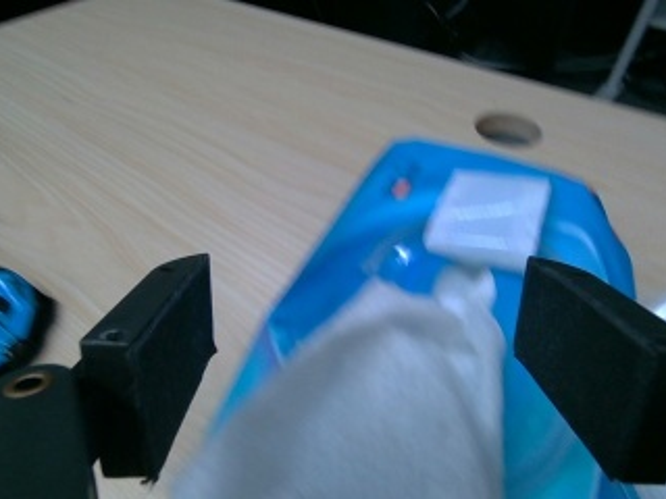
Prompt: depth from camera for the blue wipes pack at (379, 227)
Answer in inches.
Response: 7.1 inches

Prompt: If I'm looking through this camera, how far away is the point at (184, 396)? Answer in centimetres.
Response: 8.4 centimetres

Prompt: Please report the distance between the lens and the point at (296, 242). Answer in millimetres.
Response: 265 millimetres

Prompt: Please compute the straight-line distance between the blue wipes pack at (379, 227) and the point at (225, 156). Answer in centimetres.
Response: 18.1 centimetres

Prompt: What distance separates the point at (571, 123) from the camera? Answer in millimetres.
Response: 348 millimetres

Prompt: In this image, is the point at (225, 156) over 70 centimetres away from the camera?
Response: no

